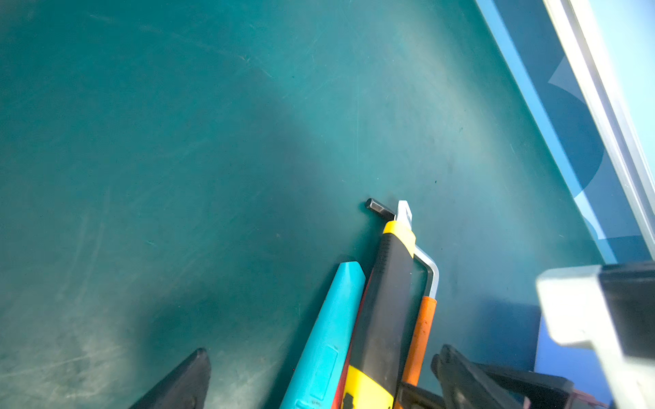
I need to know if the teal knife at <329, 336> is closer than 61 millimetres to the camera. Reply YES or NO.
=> NO
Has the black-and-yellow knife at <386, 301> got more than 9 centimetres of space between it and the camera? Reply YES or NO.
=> YES
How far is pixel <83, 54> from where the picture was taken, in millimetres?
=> Looks like 110 millimetres.
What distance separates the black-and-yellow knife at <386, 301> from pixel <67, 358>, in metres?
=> They're about 0.157 metres apart.
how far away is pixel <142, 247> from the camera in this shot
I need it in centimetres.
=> Somewhere near 11.1 centimetres.
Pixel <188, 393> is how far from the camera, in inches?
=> It's about 3.1 inches away.
